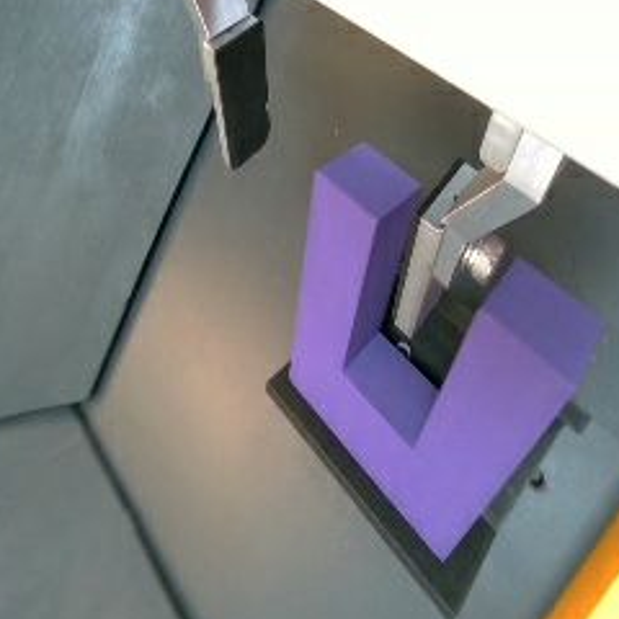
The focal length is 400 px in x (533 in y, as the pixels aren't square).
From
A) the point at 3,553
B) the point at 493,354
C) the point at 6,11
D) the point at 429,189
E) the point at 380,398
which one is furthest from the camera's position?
the point at 3,553

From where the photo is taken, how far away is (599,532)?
18.3cm

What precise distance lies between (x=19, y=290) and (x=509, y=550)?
1.154 ft

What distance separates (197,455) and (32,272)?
6.54 inches

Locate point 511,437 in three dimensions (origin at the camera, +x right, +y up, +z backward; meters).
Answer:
(0.066, -0.031, -0.132)

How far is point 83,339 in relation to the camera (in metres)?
0.319

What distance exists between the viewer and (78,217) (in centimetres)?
29.7

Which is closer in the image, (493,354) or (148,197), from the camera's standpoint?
(493,354)

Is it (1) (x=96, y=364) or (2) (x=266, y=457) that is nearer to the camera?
(2) (x=266, y=457)

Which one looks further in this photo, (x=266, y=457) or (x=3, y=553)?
(x=3, y=553)

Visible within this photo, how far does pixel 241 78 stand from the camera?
137 mm

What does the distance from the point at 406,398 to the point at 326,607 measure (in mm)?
119

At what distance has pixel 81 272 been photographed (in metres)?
0.307

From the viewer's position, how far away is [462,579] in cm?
18.1

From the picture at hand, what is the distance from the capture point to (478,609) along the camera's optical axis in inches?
7.96

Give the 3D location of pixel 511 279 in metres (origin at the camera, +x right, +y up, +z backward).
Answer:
(0.067, 0.007, -0.134)

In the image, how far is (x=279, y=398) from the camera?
0.218 metres

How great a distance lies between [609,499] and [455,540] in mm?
74

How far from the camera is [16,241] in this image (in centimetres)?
29.3

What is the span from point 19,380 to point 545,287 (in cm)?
36.6

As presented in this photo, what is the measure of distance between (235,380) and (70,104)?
0.189 m

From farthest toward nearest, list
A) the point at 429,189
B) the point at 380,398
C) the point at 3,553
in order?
the point at 3,553 → the point at 429,189 → the point at 380,398

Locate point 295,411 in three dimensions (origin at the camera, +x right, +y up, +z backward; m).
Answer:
(-0.008, -0.040, -0.214)
